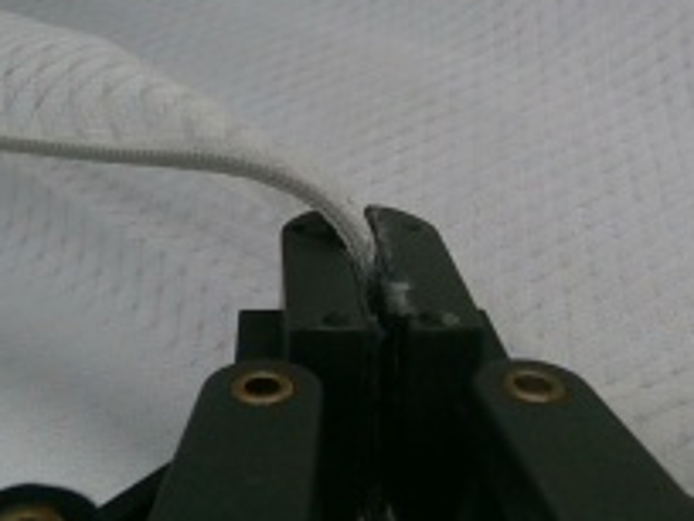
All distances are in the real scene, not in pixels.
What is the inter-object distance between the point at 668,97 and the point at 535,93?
34mm

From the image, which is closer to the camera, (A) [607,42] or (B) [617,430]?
(B) [617,430]

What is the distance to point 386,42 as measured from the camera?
221 mm

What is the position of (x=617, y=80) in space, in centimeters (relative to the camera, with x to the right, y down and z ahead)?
(7.3, -4.9, 20.3)

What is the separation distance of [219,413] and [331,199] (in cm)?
4.3

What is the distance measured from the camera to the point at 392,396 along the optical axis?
8.2 cm

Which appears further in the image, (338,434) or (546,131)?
(546,131)

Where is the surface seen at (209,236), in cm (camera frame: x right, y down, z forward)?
(-3.1, -0.5, 16.3)

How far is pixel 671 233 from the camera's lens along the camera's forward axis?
0.565 ft

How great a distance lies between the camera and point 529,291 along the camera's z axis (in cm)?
16.5

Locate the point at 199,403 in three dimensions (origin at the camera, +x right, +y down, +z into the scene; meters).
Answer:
(-0.014, 0.013, 0.070)

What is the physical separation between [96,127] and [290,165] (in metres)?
0.037

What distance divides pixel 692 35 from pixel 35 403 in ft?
0.644

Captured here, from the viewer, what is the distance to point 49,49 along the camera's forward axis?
13.3cm

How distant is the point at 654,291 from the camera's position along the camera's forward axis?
163 millimetres

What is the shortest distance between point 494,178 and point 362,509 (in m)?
0.117

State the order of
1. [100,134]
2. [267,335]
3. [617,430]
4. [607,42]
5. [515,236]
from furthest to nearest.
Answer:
[607,42], [515,236], [100,134], [267,335], [617,430]

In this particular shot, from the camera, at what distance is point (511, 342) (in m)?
0.157

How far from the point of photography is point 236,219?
165 millimetres

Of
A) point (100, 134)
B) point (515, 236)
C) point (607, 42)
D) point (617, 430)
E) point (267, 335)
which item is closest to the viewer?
point (617, 430)

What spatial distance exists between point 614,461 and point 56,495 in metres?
0.046

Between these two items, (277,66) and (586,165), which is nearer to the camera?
(586,165)

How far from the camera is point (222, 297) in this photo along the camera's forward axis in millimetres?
155
